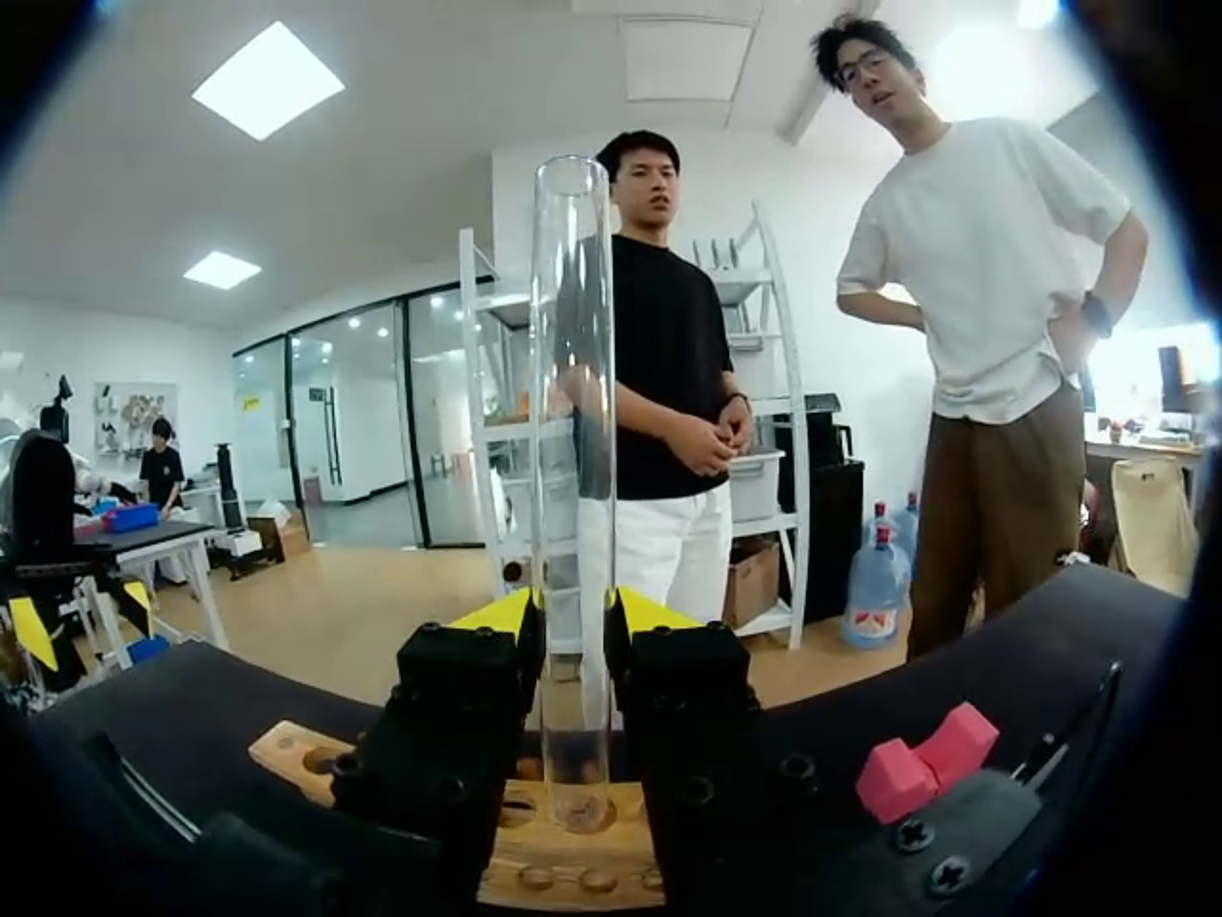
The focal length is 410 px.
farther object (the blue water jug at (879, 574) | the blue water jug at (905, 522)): blue water jug at (905, 522)
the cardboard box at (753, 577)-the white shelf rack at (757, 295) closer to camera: cardboard box
